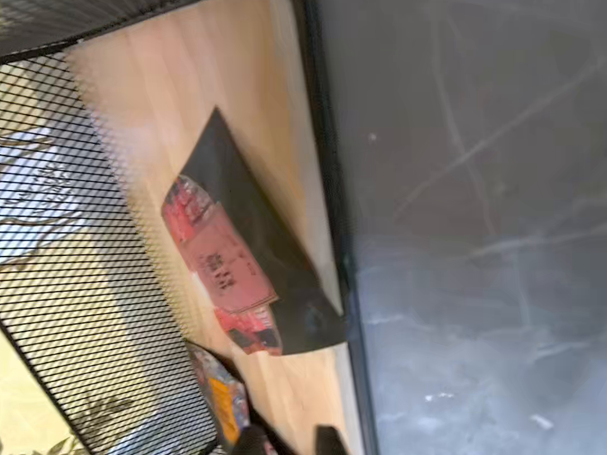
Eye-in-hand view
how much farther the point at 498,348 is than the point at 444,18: 3 cm
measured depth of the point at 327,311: 13 cm
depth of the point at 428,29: 8 cm
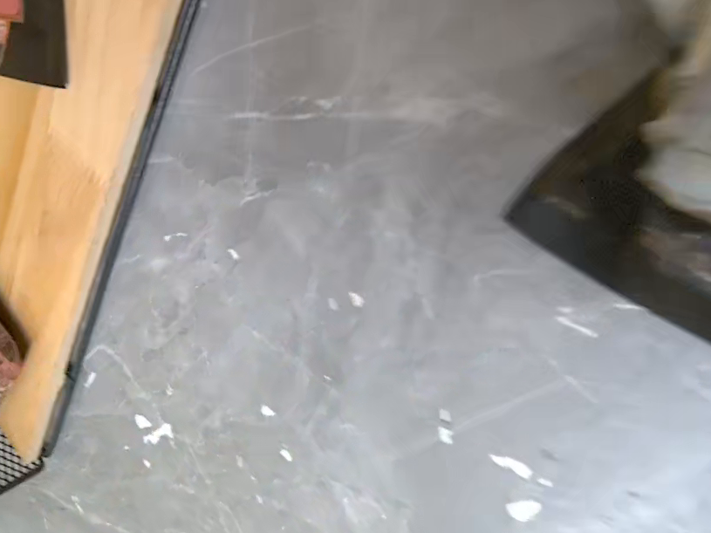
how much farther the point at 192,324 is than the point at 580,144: 10 cm
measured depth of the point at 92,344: 28 cm
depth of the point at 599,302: 17 cm
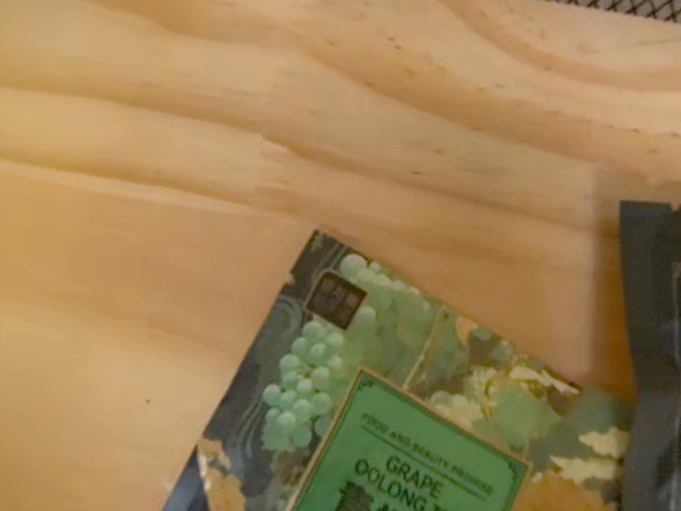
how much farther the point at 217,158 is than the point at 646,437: 3 cm
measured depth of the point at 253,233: 13 cm
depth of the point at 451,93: 13 cm
